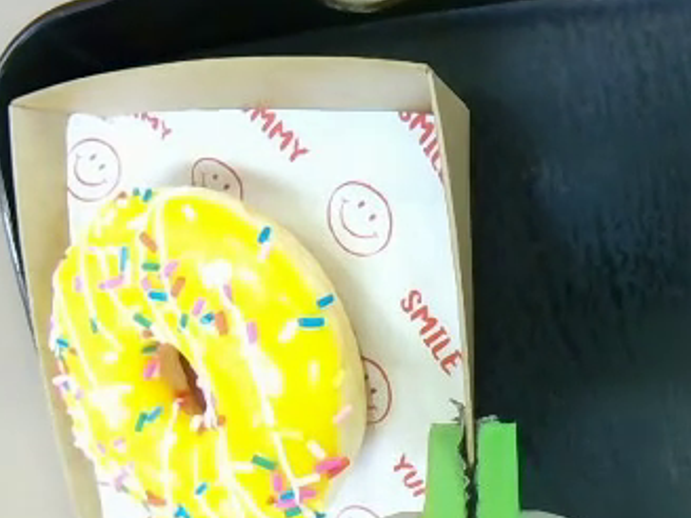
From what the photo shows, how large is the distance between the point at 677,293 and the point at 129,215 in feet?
0.454

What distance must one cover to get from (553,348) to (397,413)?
55 mm

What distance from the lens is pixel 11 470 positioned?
0.927 feet

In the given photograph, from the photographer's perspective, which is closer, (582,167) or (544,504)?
(582,167)

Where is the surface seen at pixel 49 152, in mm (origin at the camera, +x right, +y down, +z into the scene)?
(-79, -28, 191)

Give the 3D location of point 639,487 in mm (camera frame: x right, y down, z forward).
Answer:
(85, 68, 205)

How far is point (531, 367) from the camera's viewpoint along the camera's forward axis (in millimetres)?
204

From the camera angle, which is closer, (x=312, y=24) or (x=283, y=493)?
(x=283, y=493)

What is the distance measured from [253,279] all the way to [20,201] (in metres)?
0.077

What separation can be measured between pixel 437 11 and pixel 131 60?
8.6cm

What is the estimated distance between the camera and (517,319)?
20.1cm

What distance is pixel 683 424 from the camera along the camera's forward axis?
7.73 inches

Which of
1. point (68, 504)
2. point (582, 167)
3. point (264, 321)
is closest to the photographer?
point (264, 321)

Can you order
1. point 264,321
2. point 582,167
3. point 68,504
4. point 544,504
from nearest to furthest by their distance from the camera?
1. point 264,321
2. point 582,167
3. point 544,504
4. point 68,504

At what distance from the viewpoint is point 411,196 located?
0.161 m

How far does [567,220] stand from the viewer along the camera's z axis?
19.0 cm

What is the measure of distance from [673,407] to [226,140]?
0.138 m

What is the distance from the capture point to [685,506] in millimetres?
203

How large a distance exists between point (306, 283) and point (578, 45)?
0.292 feet

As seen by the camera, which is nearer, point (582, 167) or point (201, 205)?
point (201, 205)

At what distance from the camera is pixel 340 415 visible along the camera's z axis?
163 millimetres

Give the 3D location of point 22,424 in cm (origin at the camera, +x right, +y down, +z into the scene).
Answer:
(-12.6, 6.2, 27.3)

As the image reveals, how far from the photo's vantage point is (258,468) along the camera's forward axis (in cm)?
16.9
